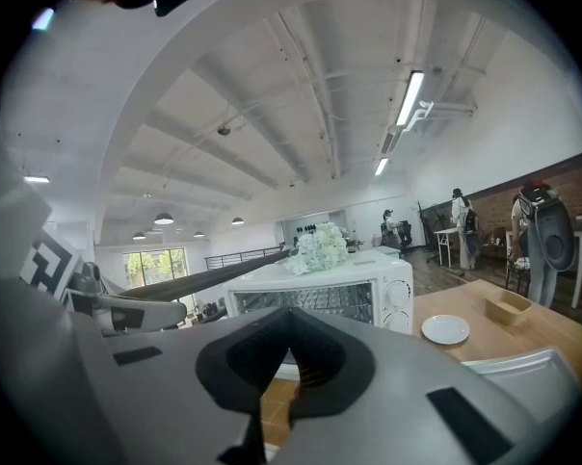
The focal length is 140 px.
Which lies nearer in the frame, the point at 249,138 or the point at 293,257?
the point at 293,257

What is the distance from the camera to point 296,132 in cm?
313.4

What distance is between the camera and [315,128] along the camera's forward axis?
3007 mm

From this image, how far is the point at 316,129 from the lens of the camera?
9.966 ft

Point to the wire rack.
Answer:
(308, 301)

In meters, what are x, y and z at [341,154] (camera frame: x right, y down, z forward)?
(1.564, -2.427, 4.055)

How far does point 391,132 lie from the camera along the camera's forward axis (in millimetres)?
2149

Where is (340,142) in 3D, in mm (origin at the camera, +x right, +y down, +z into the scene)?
(1349, -2452, 3485)

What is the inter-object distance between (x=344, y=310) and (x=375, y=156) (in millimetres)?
5239

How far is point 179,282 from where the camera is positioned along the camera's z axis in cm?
52.0

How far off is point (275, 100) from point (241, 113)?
0.89m

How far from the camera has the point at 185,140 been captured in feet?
8.19

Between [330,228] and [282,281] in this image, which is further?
[330,228]

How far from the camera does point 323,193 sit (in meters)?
5.55

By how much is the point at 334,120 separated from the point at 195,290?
3722 millimetres

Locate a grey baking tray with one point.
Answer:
(525, 368)

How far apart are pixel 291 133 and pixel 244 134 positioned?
113.4 cm

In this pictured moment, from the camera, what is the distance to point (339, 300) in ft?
1.58

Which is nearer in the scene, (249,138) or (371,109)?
(371,109)
